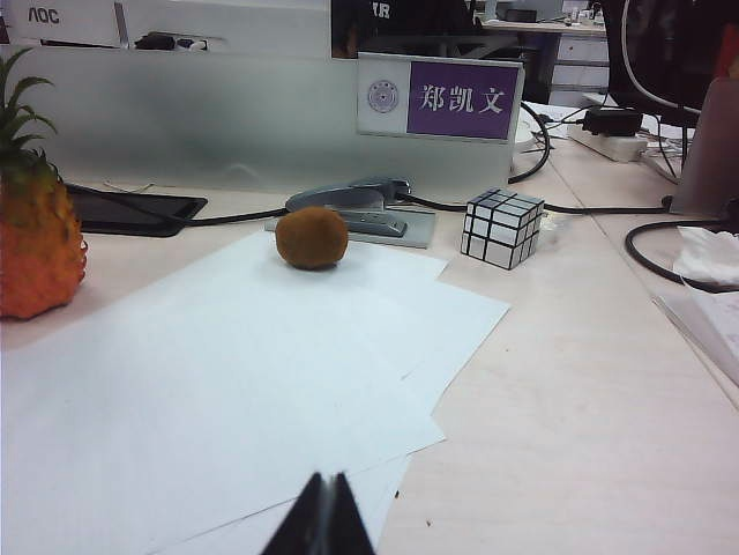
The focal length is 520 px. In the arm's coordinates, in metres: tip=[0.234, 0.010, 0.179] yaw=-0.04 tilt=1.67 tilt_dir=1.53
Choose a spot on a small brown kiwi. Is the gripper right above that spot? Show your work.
Small brown kiwi: pixel (313, 239)
Spot straight below the gripper: below the picture
Offset right in the picture ≈ -0.053 m
Offset up in the picture ≈ 0.377 m
Picture right, in the arm's axes = (cos(yaw), sin(yaw)) = (cos(-0.04), sin(-0.04)) = (0.999, -0.040)
Picture up, in the arm's axes = (-sin(yaw), cos(yaw)) = (0.040, 0.999)
Move = offset right * picture right + offset up * picture up = -0.053 * (0.999, -0.040) + 0.377 * (0.040, 0.999) = (-0.038, 0.379) m
New position = tip + move = (0.234, 0.010) + (-0.038, 0.379) = (0.196, 0.389) m
Length of the move = sqrt((-0.038)^2 + 0.379^2) = 0.381 m
Lined up (within 0.02 m)? 0.381 >= 0.02, so no
